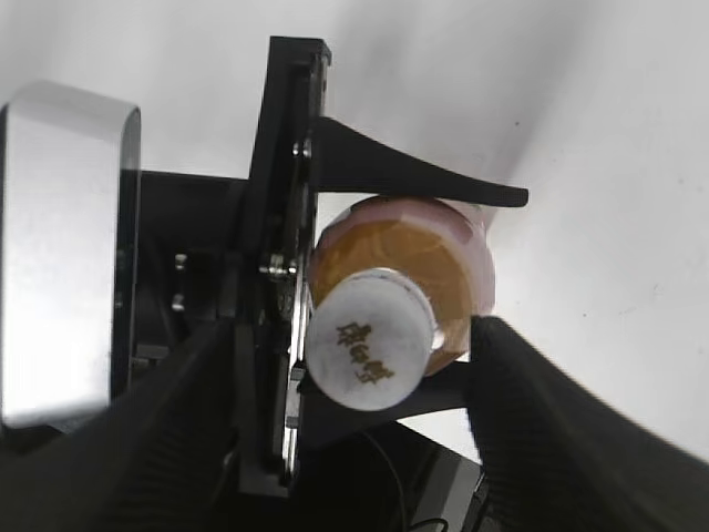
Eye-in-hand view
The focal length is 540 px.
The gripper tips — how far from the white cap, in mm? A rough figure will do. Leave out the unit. 6
